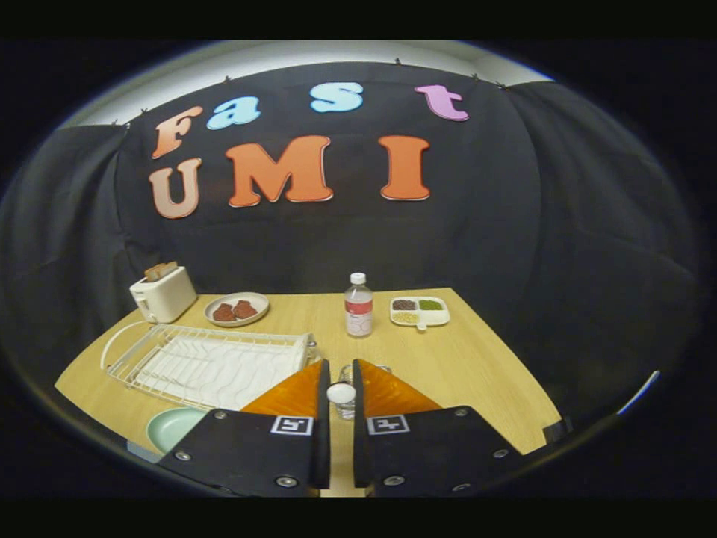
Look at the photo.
1. What distance is the spot at x=227, y=171 from the camera at? Reply in plain English.
It's roughly 72.8 cm from the lens.
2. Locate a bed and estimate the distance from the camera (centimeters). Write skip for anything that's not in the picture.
skip
3. From this vantage point, how far off is the white dish rack? Reply in plain English. Write skip for anything that's not in the picture.
Roughly 42.6 cm from the viewpoint.
4. Check whether the distance from the camera to the white toaster exceeds 120 cm. (Y/N)
Write skip for anything that's not in the picture.
N.
5. Kindly provide the distance between the spot at x=337, y=111 and the pale green plate at x=171, y=427. Reply in plain English. Write skip for anything that's not in the picture.
They're about 104.7 cm apart.
